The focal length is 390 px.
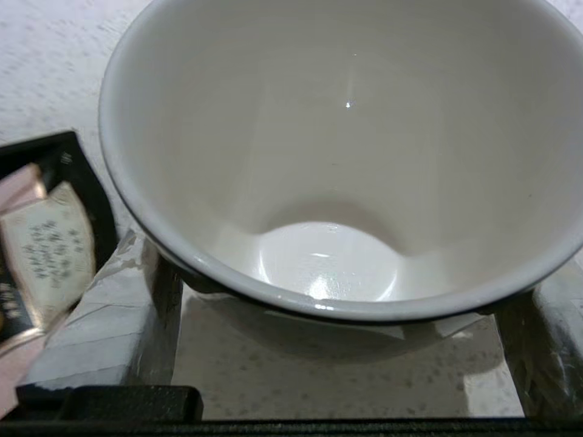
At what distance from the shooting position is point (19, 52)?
216mm

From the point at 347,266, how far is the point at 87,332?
9.5cm

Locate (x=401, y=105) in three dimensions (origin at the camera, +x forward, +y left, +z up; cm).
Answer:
(12.9, -3.7, 3.7)

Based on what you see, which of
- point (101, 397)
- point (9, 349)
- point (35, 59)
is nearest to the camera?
point (101, 397)

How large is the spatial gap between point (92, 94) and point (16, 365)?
0.14m

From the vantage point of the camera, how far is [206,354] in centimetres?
15.0

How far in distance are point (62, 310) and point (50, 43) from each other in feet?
0.53

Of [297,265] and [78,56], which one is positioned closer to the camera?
[297,265]

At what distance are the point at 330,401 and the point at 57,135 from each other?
161 millimetres

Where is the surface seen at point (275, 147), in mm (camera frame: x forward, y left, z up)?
(138, 6, 25)

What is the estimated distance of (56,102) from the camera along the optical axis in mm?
203

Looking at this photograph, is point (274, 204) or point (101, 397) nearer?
point (101, 397)

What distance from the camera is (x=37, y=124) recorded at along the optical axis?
19.7 centimetres

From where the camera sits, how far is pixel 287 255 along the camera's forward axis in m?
0.15

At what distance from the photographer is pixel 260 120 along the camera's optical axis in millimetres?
130

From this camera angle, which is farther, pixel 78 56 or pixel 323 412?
pixel 78 56

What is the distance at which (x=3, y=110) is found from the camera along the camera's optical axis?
0.655ft

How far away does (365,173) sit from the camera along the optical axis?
5.80 inches

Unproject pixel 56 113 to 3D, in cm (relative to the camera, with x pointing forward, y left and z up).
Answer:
(20.0, 12.0, 5.4)

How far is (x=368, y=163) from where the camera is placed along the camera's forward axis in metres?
0.14

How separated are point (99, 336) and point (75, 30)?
0.22 m

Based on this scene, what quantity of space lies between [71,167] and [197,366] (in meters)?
0.10

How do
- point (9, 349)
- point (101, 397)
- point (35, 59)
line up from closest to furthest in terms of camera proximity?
1. point (101, 397)
2. point (9, 349)
3. point (35, 59)
